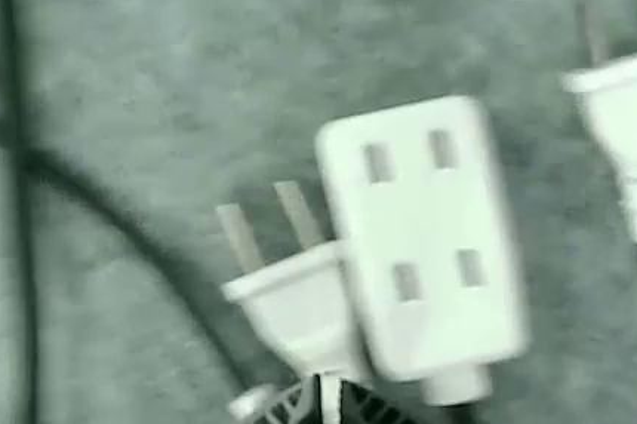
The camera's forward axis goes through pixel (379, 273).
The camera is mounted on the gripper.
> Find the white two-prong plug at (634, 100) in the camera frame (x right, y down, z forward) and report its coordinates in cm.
4.9, -3.3, 13.0
